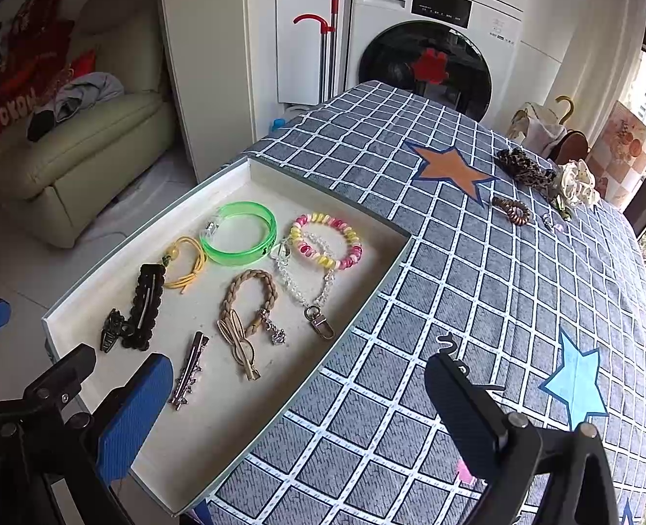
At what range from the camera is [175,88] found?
2.518 ft

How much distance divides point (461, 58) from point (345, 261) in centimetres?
97.4

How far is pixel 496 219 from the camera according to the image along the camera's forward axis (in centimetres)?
34.8

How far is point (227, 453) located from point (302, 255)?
0.182m

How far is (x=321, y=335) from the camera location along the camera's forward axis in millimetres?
232

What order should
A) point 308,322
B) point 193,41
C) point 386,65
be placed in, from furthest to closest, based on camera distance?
1. point 386,65
2. point 193,41
3. point 308,322

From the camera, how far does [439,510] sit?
0.499 feet

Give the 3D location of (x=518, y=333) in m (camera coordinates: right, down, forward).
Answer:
(0.198, 0.068, 0.248)

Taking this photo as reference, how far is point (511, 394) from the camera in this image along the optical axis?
21.0 cm

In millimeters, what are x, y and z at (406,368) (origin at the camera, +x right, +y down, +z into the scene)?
(68, 84, 224)

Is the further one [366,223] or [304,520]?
[366,223]

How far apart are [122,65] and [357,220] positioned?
1.192 meters

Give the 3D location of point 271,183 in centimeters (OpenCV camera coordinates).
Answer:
(-5.7, -9.0, 33.1)

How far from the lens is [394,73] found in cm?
87.8

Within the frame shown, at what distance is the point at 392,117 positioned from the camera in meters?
0.492

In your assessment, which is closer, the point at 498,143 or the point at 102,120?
the point at 498,143

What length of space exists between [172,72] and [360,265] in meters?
0.920

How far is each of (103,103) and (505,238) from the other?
1.127 metres

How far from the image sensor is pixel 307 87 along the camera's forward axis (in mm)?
1017

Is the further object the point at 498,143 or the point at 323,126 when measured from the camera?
the point at 498,143

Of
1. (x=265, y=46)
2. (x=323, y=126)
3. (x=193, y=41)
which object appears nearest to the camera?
(x=323, y=126)

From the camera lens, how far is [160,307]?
0.767ft

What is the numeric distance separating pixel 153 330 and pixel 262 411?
0.378ft
